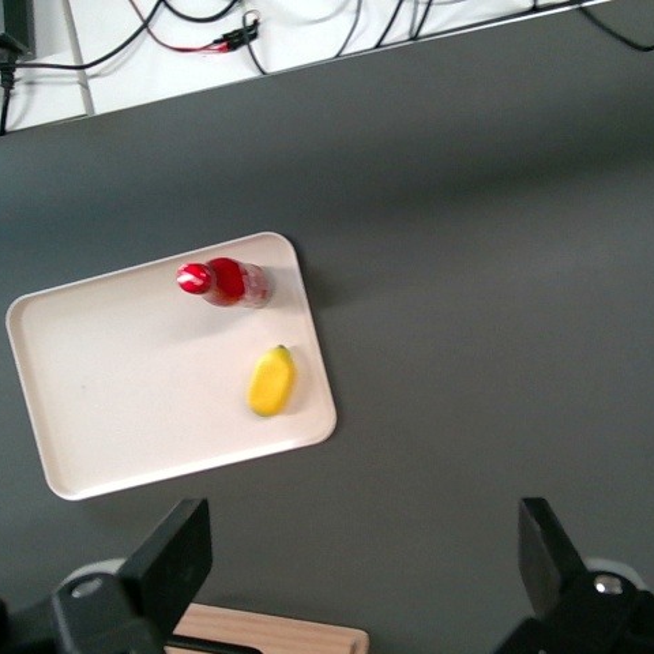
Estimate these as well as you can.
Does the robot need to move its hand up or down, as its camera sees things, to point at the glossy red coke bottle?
Up, in its own frame.
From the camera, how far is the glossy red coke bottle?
Roughly 50.5 cm.
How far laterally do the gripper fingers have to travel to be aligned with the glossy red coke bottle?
I'd say 15.1 cm left.
